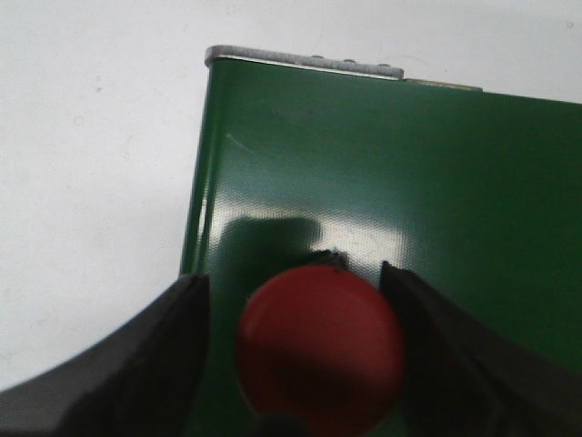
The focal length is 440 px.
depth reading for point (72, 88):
10 in
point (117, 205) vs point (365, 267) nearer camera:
point (365, 267)
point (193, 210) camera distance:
7 in
